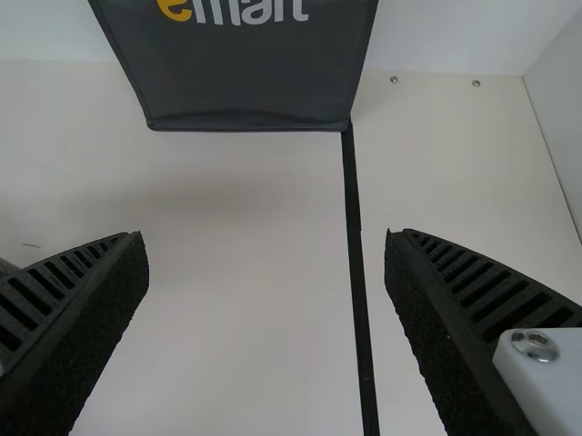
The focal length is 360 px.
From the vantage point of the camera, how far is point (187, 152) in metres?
0.509

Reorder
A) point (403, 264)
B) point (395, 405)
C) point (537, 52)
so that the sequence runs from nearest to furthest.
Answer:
point (403, 264), point (395, 405), point (537, 52)

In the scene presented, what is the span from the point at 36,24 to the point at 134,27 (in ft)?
0.886

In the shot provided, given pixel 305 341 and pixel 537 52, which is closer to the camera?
pixel 305 341

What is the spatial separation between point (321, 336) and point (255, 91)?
12.31 inches

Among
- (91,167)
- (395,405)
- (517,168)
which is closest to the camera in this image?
(395,405)

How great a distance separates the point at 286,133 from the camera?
1.743 ft

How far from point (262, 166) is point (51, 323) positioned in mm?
441

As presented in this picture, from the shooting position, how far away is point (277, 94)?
464mm

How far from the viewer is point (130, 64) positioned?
421mm

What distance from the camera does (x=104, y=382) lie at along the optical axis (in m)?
0.379

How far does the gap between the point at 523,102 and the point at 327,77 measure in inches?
14.36

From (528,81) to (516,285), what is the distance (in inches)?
26.06

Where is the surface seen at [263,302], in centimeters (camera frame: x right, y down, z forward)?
(-3.4, 10.1, 42.4)

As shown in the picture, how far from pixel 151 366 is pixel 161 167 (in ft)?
0.848

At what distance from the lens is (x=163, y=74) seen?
0.431m

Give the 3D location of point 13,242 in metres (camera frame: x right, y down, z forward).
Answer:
(-0.349, 0.030, 0.443)

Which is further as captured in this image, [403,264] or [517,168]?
[517,168]

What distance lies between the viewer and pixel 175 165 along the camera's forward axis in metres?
0.499

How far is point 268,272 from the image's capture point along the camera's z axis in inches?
17.32

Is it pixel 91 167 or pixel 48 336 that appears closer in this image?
pixel 48 336

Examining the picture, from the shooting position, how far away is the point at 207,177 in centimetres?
49.3

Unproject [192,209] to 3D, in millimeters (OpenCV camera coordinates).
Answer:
(-131, -11, 471)
